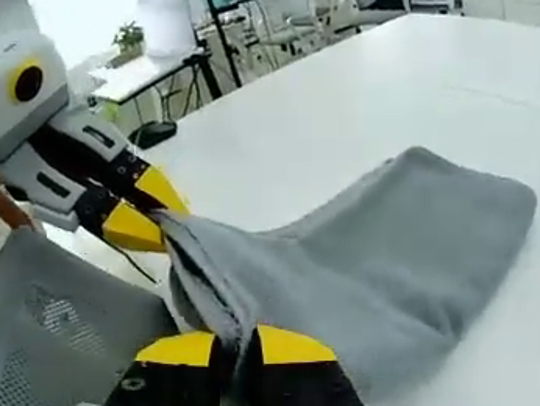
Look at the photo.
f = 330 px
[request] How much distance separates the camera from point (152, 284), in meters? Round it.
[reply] 0.35 m
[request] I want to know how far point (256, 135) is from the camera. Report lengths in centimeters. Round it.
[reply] 56 cm
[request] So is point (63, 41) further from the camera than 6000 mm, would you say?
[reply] no
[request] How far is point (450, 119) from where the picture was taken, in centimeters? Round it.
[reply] 43 cm
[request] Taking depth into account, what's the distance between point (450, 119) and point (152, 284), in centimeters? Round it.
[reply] 46 cm
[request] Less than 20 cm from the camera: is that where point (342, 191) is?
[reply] no
